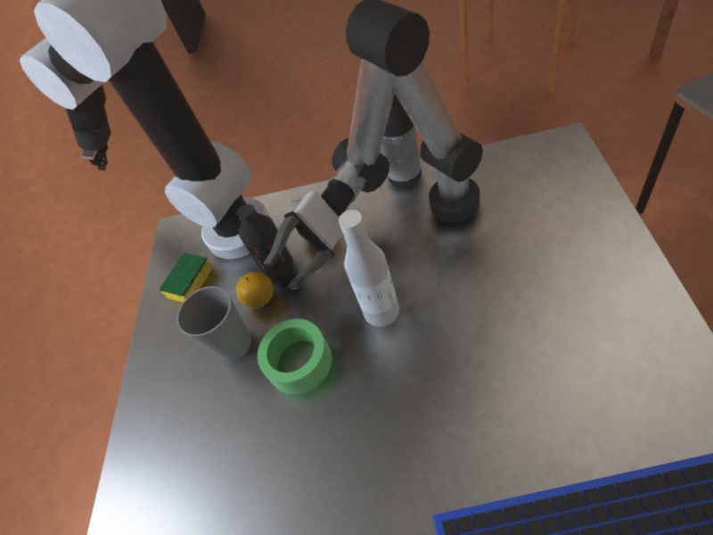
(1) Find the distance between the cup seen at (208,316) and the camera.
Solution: It's about 77.9 centimetres away.
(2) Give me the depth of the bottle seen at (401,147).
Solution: About 85.9 centimetres from the camera.
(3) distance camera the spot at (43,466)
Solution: Its depth is about 151.1 centimetres.
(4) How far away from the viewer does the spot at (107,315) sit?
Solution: It's 183.3 centimetres away.
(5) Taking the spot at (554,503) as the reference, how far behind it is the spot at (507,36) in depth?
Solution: That's about 178.7 centimetres.
